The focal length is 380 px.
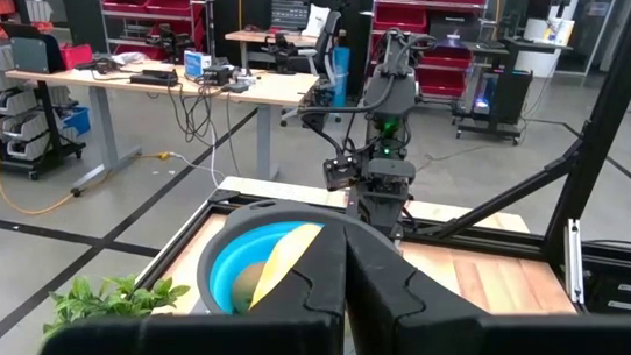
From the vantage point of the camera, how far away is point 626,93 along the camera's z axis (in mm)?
617

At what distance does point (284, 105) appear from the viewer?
2.09 meters

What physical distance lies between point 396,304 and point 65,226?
2655mm

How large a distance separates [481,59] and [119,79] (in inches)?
138.50

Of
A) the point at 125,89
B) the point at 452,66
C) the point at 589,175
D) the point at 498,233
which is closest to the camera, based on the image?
the point at 589,175

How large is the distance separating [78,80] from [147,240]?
3.410ft

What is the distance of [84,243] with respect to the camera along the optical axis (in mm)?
2093

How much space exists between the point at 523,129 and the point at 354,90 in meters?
2.01

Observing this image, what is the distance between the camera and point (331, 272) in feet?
0.24

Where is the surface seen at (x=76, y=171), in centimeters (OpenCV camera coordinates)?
(-183.9, -4.4, 284.5)

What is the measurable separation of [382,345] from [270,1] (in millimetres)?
5275

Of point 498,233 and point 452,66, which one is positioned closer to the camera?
point 498,233

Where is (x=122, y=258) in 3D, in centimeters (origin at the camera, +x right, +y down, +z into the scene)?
(-104.0, 44.0, 200.5)

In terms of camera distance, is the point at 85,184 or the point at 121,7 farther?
the point at 121,7

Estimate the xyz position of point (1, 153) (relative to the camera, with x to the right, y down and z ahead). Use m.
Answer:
(-2.264, -0.176, 2.652)

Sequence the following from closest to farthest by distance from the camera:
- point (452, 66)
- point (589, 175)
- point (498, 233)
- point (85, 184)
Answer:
1. point (589, 175)
2. point (498, 233)
3. point (85, 184)
4. point (452, 66)

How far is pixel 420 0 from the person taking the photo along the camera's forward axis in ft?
14.24

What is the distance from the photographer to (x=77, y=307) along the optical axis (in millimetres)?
409

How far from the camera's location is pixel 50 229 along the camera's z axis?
7.185ft

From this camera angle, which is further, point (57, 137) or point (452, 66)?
point (452, 66)

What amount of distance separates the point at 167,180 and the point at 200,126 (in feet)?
1.98

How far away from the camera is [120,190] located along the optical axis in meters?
2.65

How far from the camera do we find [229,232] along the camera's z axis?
40.8 cm
